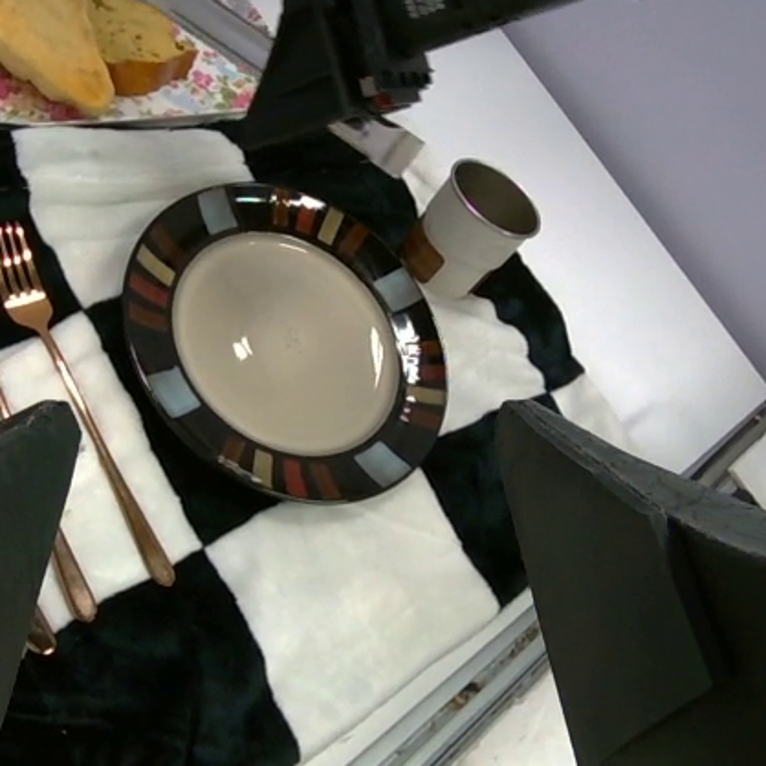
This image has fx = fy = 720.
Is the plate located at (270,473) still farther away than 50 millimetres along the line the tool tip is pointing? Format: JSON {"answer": true}
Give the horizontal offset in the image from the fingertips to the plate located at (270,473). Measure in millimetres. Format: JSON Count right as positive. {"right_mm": -16}
